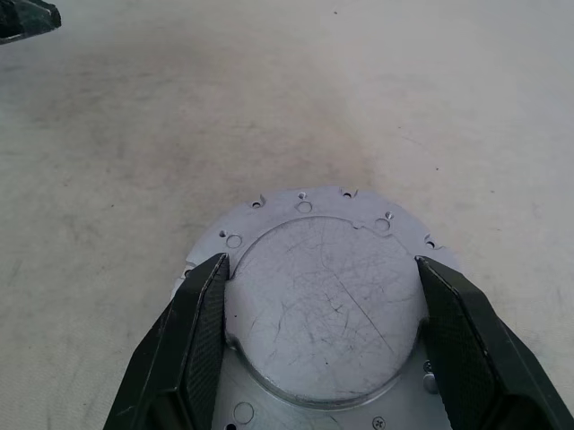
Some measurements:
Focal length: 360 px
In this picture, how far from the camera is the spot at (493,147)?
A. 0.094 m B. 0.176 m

B. 0.176 m

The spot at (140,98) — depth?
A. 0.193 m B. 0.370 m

A. 0.193 m

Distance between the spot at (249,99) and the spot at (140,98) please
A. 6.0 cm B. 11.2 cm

A. 6.0 cm

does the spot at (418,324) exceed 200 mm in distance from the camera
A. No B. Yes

A. No

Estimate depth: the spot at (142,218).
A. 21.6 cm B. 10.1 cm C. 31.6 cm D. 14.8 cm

D. 14.8 cm

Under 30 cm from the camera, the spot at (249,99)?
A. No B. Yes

B. Yes

